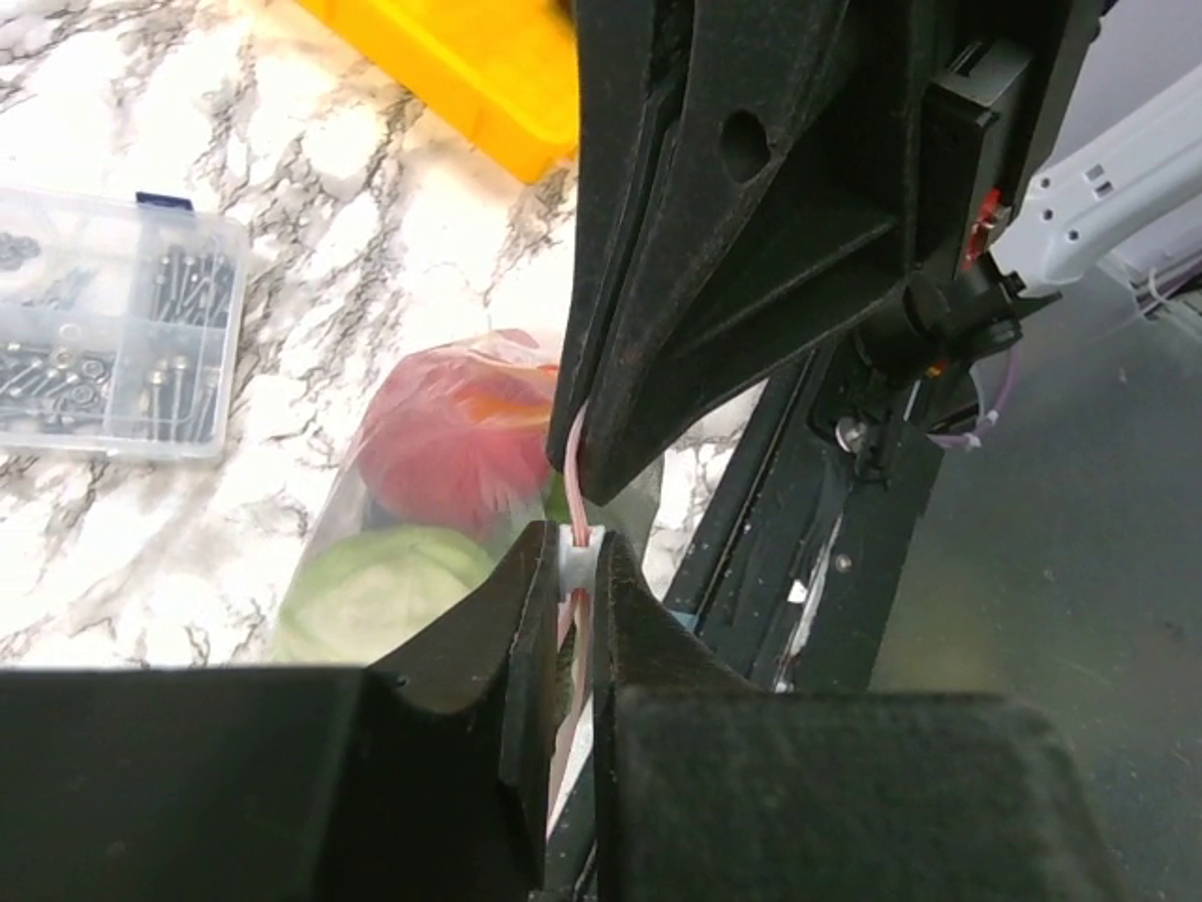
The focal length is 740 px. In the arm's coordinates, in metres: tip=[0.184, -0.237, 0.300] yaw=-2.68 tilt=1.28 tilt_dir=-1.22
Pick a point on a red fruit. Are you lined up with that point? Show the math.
Red fruit: pixel (477, 461)
Spot straight below the gripper: (420, 679)
Offset right in the image ≈ -0.005 m (measured parallel to the ground, though from here the point appears right of the landing spot)
Offset up in the image ≈ 0.058 m
Image right, in the arm's axes = (cos(yaw), sin(yaw)) = (cos(-2.68), sin(-2.68)) = (-0.895, -0.445)
Image up, in the arm's axes = (-sin(yaw), cos(yaw)) = (0.445, -0.895)
Move = offset right × image right + offset up × image up = -0.005 × (-0.895, -0.445) + 0.058 × (0.445, -0.895) = (0.030, -0.050) m
New position = tip + move = (0.184, -0.237) + (0.030, -0.050) = (0.214, -0.287) m
Length of the move = √(0.030² + (-0.050)²) = 0.058 m
Lined up (within 0.02 m)? 0.058 ≥ 0.02, so no
